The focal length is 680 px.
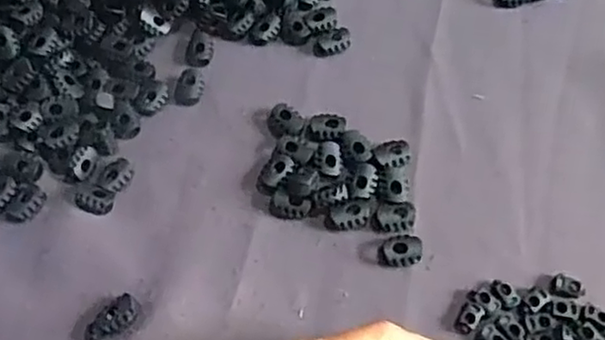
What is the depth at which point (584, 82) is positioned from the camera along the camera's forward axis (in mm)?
427

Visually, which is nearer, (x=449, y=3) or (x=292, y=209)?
(x=292, y=209)

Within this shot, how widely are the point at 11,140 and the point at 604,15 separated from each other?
0.382 meters

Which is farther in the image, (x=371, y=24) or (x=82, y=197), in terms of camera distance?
(x=371, y=24)

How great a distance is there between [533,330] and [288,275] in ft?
0.418

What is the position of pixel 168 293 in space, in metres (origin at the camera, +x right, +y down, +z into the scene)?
(-0.071, 0.064, 0.362)

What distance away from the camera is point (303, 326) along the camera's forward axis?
1.191 feet

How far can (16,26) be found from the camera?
41.0cm

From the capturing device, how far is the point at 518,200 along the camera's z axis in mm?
393

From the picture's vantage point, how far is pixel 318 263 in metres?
0.378

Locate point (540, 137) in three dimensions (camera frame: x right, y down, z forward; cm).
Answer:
(14.0, -2.0, 41.1)

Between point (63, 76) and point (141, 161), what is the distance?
7.4 cm

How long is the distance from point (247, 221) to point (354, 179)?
0.065m

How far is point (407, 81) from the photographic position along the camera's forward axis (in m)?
0.427

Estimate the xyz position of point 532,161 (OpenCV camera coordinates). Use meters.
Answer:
(0.133, -0.006, 0.404)

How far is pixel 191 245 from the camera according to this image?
379mm

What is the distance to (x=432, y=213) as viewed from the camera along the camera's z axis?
1.282 feet

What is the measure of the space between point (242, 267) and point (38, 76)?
17.3 centimetres

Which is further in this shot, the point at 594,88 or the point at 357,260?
the point at 594,88

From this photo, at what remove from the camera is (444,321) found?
1.203 feet

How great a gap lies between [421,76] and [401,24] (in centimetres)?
4.2
